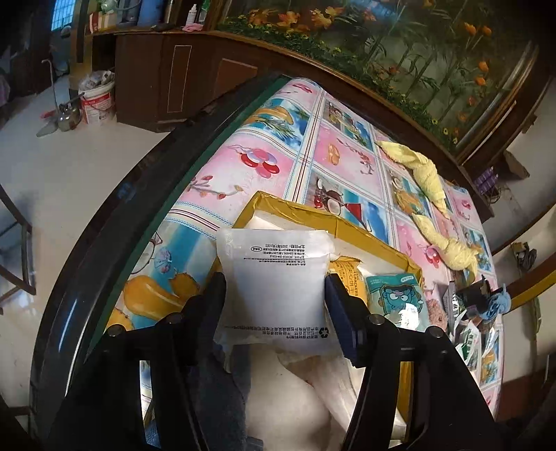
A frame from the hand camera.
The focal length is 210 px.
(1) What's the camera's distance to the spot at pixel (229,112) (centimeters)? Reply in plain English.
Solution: From where the picture was taken, the spot at pixel (229,112) is about 27.6 centimeters away.
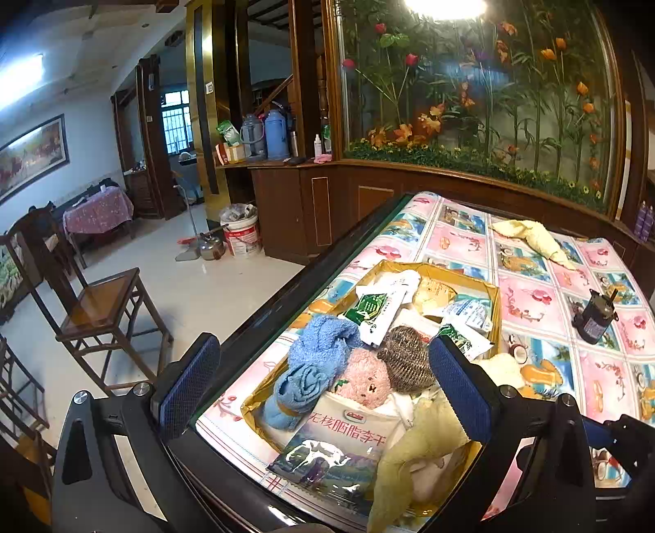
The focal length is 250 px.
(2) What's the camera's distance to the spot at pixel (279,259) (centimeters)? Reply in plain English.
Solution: From where the picture was taken, the spot at pixel (279,259) is about 192.6 centimeters away.
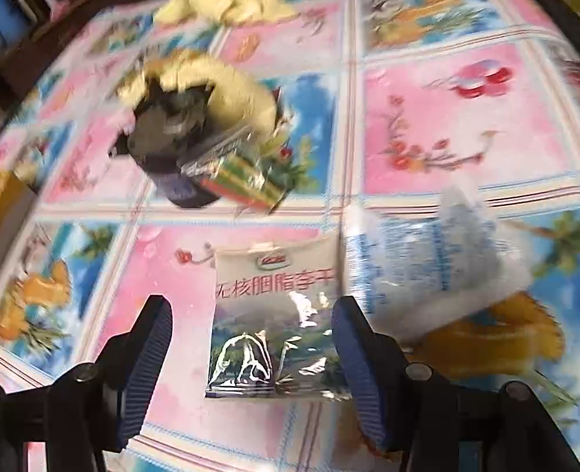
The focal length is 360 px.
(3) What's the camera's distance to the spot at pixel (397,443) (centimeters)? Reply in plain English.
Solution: From where the picture was taken, the spot at pixel (397,443) is about 6.6 centimeters away.
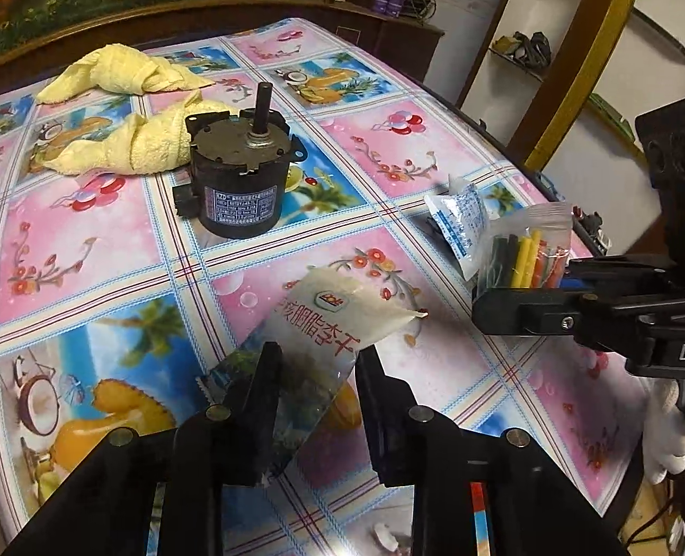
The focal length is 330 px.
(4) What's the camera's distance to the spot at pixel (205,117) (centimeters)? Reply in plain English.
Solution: From where the picture was taken, the spot at pixel (205,117) is about 16.4 centimeters away.
